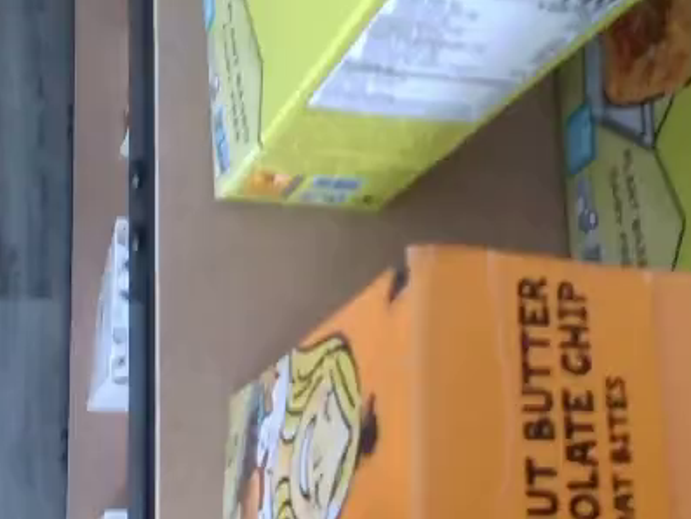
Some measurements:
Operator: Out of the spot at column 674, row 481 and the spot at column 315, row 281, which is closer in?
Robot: The spot at column 674, row 481.
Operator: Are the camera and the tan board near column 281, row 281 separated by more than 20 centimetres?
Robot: Yes.
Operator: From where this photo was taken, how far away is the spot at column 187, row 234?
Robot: 28.8 centimetres.
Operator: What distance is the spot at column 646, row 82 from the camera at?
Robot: 28.5 centimetres.
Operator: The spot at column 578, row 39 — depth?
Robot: 20.5 centimetres.
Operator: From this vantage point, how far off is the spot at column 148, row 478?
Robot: 28.0 centimetres.
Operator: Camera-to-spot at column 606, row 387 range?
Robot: 14.2 centimetres.
